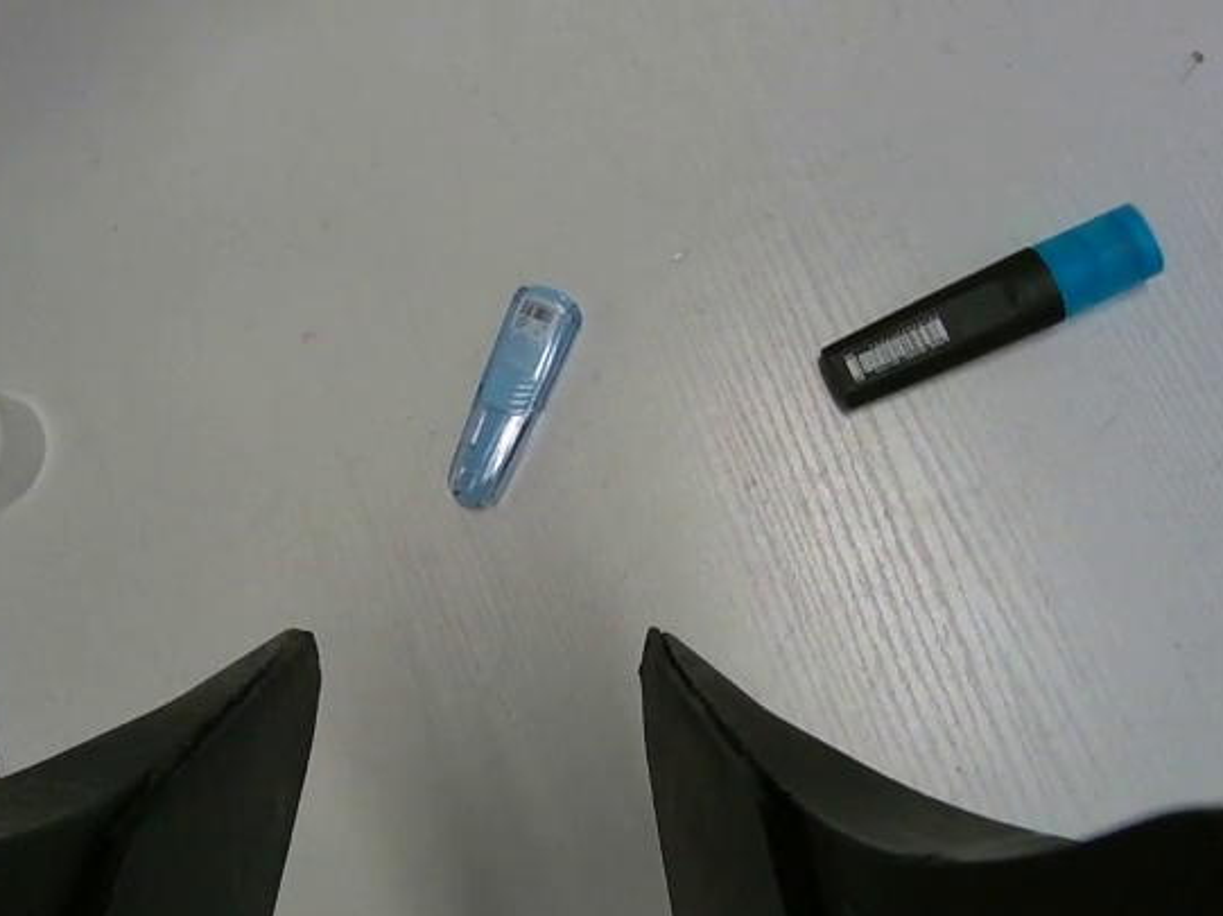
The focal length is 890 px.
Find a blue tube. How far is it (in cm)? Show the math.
Location: (516, 396)
Edge pixels: (459, 504), (556, 290)
Apparent size = √((556 - 459)² + (504 - 290)²) = 235 px
Physical size ≈ 8.7 cm
Distance from the camera = focal length × physical size / apparent size = 890 × 8.7 / 235 = 32.9 cm
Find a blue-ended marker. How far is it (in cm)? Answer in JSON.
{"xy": [991, 306], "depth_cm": 28.8}
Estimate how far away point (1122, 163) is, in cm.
29.5
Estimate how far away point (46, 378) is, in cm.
39.7
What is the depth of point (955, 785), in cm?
29.2
